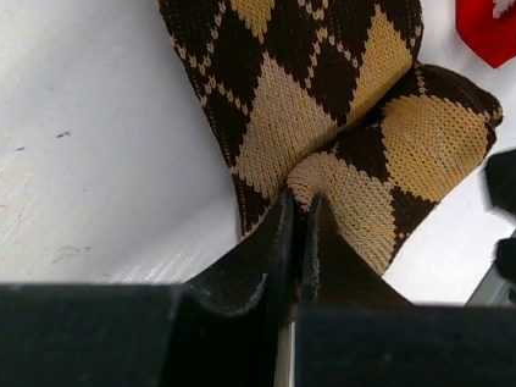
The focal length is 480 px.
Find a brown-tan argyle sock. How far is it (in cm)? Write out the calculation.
Location: (384, 173)
Edges: (364, 123), (444, 194)
Span in the image = √((444 - 364)² + (194 - 123)²) = 107 px
Physical span ≈ 3.3 cm
Distance = focal length · physical span / span in the image = 480 · 3.3 / 107 = 14.8 cm
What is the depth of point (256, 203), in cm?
14.9
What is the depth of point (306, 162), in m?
0.145
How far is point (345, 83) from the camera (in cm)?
14.4
